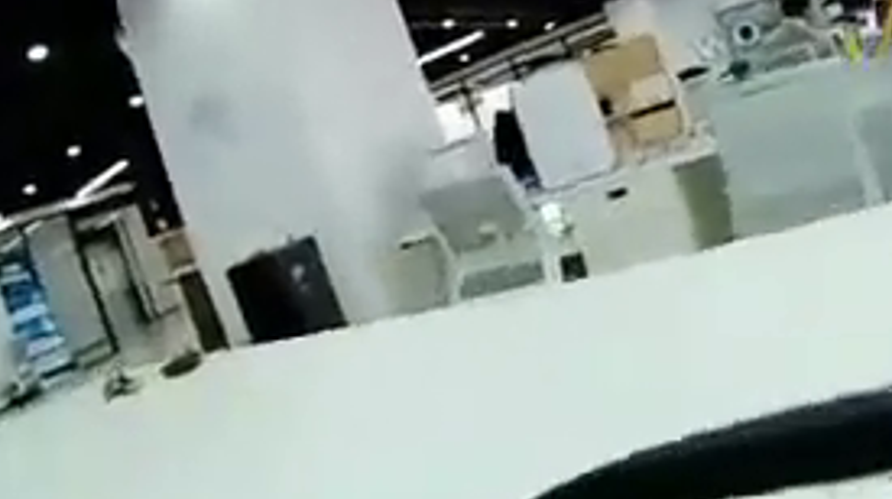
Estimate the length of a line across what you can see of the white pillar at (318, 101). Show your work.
Real span ≈ 136.8 cm
Edges: (163, 153), (419, 68)
Span in the image = √((419 − 163)² + (153 − 68)²) = 270 px
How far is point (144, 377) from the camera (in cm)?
148.9
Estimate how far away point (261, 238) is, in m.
3.05
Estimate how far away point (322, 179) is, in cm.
281.9
